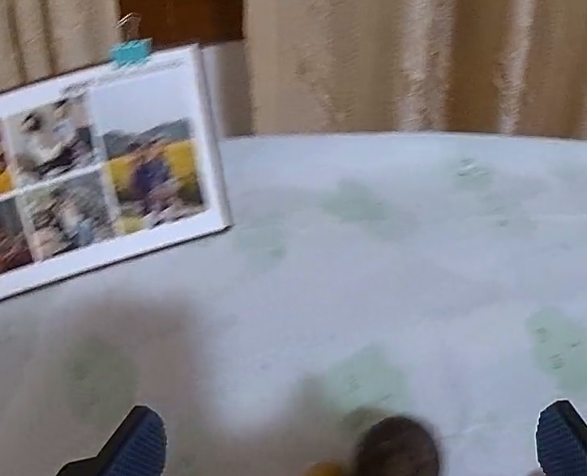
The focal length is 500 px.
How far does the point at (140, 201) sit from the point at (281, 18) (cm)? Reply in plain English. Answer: Going straight from the point at (281, 18) to the point at (140, 201) covers 37.8 centimeters.
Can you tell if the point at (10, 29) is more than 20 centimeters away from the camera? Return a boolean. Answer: true
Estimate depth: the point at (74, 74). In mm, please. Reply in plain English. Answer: The depth of the point at (74, 74) is 313 millimeters.
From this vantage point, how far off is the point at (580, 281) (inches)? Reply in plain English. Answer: The estimated depth of the point at (580, 281) from the camera is 12.4 inches.
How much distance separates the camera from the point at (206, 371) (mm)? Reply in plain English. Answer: The camera is separated from the point at (206, 371) by 275 millimeters.
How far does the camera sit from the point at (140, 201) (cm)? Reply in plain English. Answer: From where the picture was taken, the point at (140, 201) is about 35.5 centimeters away.
